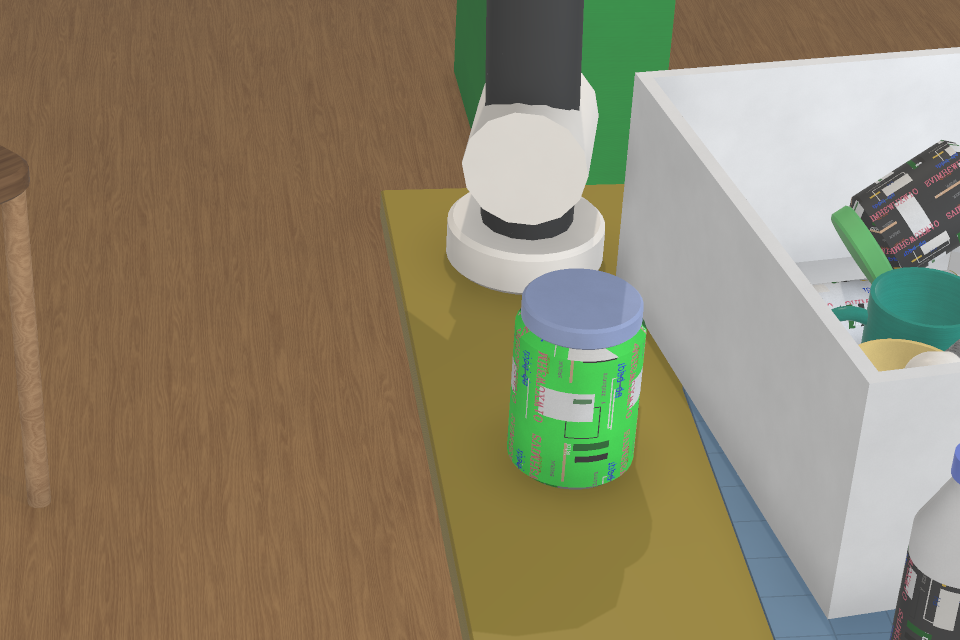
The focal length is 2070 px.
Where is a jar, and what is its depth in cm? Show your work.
Location: (905, 214)
Edges: (888, 173), (940, 256)
Apparent span = √((940 - 888)² + (256 - 173)²) = 98 px
Real span ≈ 6.7 cm
Depth = focal length · real span / apparent span = 2070 · 6.7 / 98 = 141.5 cm
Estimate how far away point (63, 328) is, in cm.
284.7
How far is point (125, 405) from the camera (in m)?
2.70
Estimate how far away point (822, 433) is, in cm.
121.5
